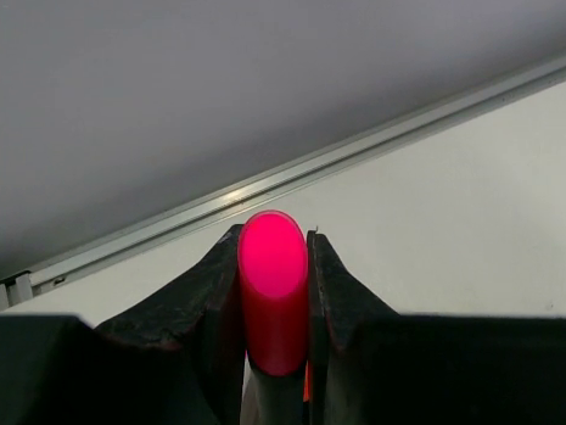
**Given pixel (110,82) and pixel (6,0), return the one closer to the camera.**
pixel (6,0)

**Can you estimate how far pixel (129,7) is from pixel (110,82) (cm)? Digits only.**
5.0

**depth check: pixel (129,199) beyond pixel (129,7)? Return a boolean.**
true

